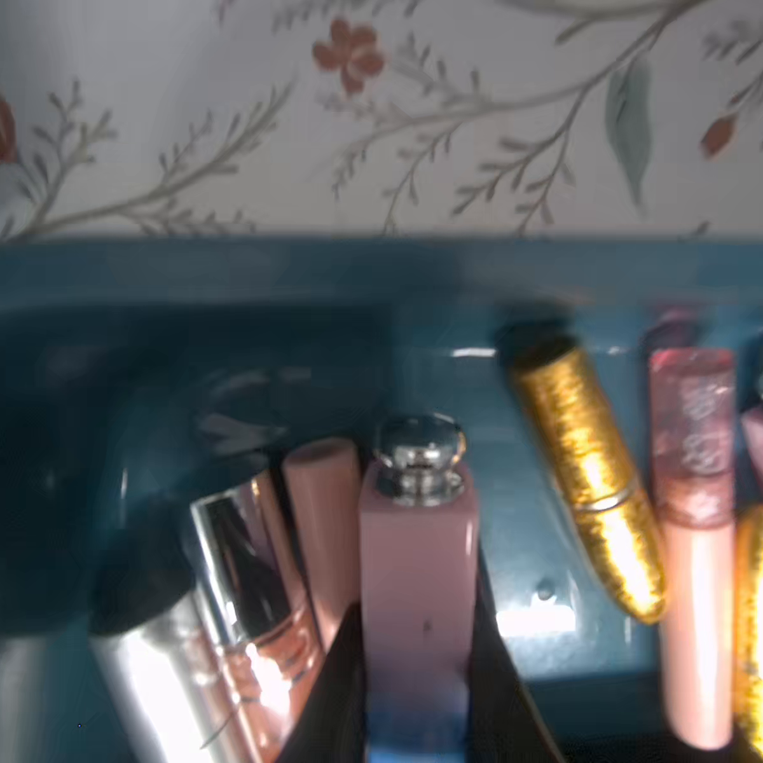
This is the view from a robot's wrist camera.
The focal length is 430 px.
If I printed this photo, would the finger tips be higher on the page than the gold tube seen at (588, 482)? no
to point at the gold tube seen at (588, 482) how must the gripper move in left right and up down 40 mm to the right, 25 mm up
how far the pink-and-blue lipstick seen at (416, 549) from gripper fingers 35 mm
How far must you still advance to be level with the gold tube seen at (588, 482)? 15 mm
